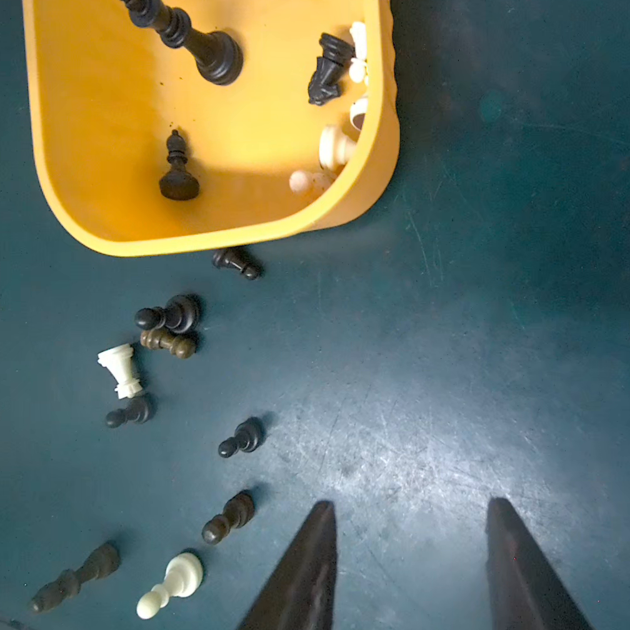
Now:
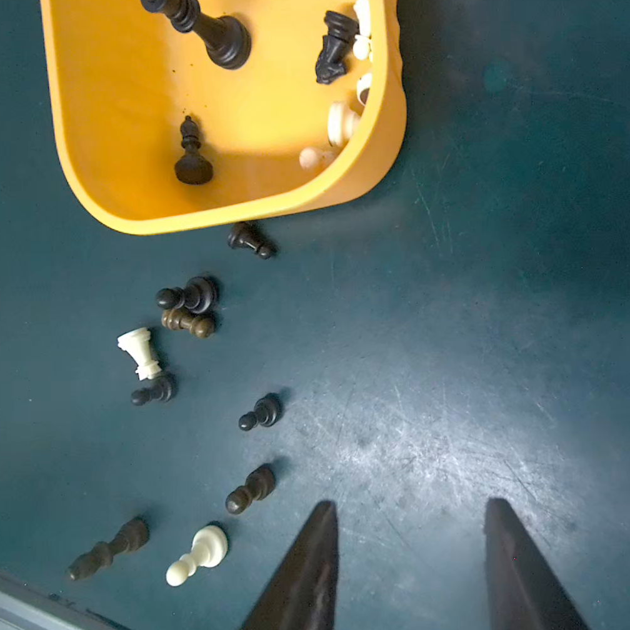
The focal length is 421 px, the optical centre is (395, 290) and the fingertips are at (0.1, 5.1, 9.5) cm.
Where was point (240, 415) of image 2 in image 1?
[220, 440]
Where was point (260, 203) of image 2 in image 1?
[249, 229]
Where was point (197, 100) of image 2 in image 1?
[185, 113]
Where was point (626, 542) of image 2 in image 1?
[610, 580]
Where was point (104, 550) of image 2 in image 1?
[71, 578]
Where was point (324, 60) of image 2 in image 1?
[317, 82]
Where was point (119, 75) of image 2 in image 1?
[104, 88]
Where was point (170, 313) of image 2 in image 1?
[149, 333]
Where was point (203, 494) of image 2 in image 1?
[179, 520]
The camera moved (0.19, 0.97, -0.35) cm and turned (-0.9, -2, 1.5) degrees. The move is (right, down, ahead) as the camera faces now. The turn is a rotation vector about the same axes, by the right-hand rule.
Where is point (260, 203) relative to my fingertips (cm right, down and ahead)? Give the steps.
In image 1: (249, 229)
Lens distortion: small, but non-square pixels can throw off triangulation
Depth ≈ 16.8 cm
Right of the camera ≈ -5.4 cm
Down from the camera ≈ -3.3 cm
From the fingertips = (right, down, depth) - fingertips = (-5.4, -3.3, 16.8) - (0.1, 5.1, 9.5) = (-5.5, -8.4, 7.3) cm
Between the fingers? no
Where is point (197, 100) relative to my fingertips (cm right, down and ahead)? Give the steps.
In image 1: (185, 113)
Lens distortion: small, but non-square pixels can throw off triangulation
Depth ≈ 25.1 cm
Right of the camera ≈ -11.9 cm
Down from the camera ≈ -10.6 cm
From the fingertips = (right, down, depth) - fingertips = (-11.9, -10.6, 25.1) - (0.1, 5.1, 9.5) = (-12.0, -15.7, 15.6) cm
Between the fingers? no
